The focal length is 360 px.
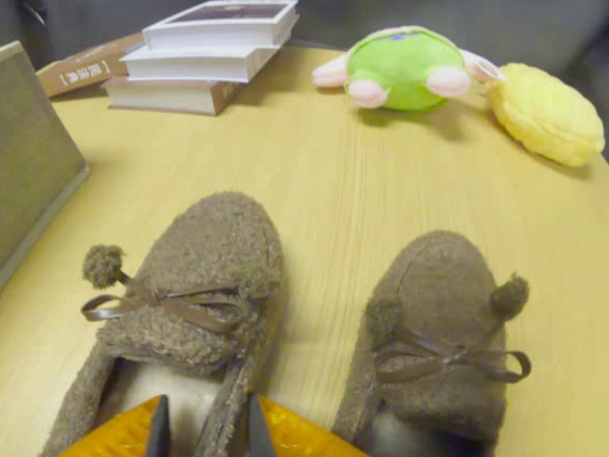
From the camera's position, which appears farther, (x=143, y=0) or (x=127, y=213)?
(x=143, y=0)

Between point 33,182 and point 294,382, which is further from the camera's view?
point 33,182

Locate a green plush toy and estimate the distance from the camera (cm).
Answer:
(403,66), 33.8 cm

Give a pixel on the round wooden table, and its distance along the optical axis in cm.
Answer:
(335, 163), 33.2 cm

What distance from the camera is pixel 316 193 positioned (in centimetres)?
30.3

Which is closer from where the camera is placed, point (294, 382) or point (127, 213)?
point (294, 382)

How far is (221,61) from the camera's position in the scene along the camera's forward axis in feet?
1.120

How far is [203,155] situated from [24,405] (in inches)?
11.55

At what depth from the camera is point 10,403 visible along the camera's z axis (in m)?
0.148

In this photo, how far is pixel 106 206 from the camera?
28.2cm

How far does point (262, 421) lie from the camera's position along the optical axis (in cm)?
11.1

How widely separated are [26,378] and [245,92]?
427 millimetres

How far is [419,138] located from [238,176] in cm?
20.8

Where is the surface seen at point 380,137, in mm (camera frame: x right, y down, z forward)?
(85, -111, 366)

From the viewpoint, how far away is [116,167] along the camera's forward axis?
0.317 metres

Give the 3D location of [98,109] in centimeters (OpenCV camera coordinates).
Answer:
(-26.3, -19.6, 39.9)

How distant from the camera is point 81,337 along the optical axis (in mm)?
195

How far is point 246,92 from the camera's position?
42.6 cm

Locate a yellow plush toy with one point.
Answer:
[547, 115]

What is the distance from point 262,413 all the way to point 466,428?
8.7cm
